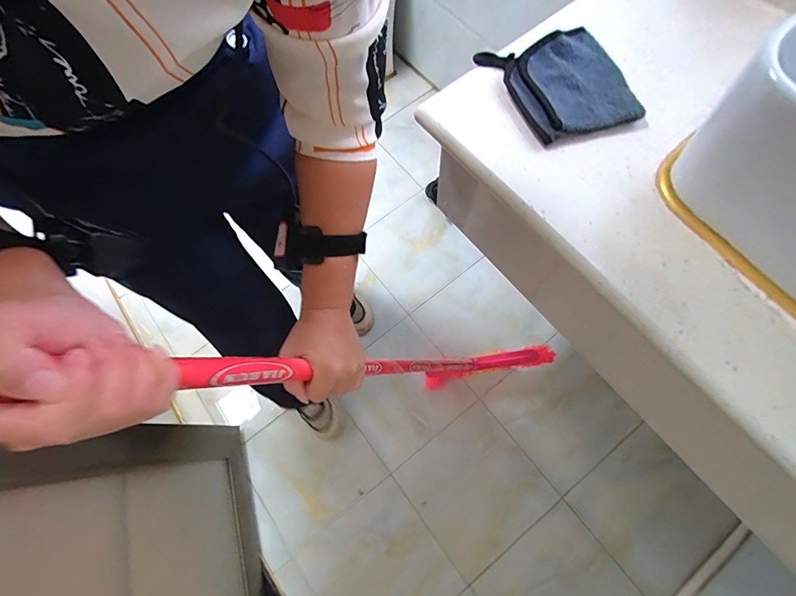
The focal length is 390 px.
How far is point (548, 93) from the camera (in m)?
0.39
